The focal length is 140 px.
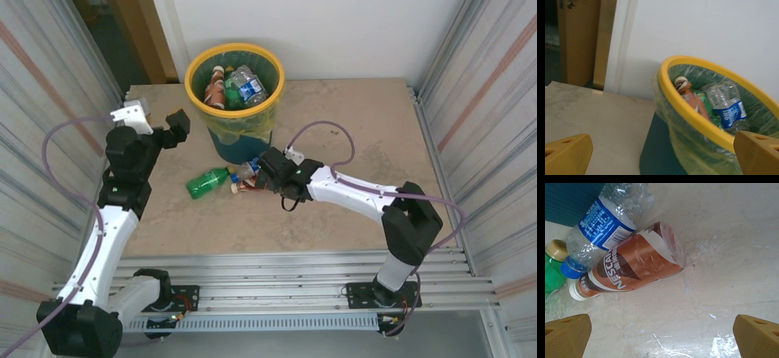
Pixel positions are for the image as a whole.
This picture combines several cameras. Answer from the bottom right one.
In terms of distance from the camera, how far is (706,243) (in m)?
0.180

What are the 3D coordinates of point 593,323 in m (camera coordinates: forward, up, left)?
(0.225, -0.086, 0.107)

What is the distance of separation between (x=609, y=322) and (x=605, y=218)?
0.150m

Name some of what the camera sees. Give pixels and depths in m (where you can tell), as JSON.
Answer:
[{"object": "brown bottle", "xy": [636, 265], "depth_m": 0.139}, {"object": "clear bottle", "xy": [607, 219]}]

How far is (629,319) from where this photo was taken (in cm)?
20.8

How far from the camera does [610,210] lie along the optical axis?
0.153m

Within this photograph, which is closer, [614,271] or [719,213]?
[614,271]

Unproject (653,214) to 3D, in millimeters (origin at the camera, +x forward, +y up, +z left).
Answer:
(200, 77, 10)

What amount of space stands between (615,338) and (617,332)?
11 millimetres

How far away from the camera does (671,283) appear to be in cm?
19.2

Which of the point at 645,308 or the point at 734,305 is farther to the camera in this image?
the point at 645,308

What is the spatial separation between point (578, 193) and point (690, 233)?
13.6 cm

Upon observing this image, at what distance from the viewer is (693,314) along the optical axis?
0.183m

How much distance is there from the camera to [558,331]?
69mm

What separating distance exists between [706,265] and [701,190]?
0.315 ft

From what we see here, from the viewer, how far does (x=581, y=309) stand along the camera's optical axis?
9.15 inches

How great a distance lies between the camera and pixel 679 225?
0.189m

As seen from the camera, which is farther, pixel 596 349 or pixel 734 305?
pixel 596 349
